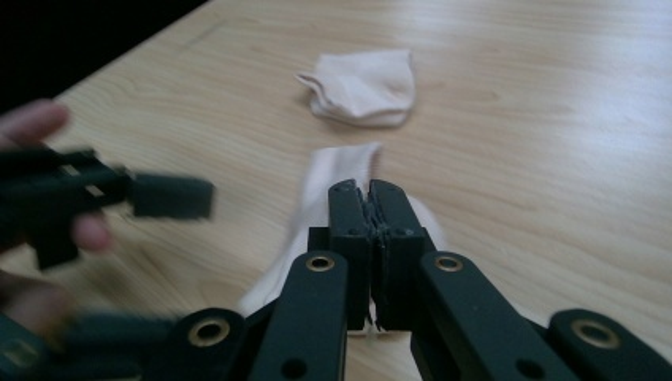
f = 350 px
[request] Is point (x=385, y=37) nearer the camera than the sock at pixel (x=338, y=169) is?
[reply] No.
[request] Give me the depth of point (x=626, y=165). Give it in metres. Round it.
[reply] Approximately 0.20 metres.
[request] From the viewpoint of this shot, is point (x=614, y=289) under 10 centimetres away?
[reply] No.
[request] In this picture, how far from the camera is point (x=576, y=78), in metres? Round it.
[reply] Approximately 0.26 metres.
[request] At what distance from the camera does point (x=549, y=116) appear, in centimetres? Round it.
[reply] Approximately 23 centimetres.
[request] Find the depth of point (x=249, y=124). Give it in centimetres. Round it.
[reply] Approximately 29 centimetres.
